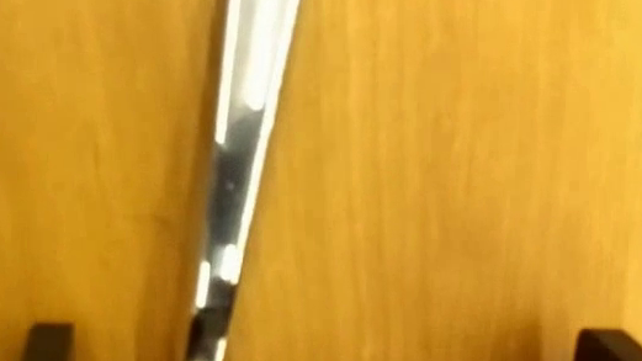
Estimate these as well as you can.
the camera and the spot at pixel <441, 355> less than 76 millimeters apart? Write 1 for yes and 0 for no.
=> 0
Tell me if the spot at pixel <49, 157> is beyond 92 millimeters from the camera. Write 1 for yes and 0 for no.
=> 1
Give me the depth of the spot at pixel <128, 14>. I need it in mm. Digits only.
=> 154
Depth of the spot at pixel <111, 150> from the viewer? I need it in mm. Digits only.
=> 155
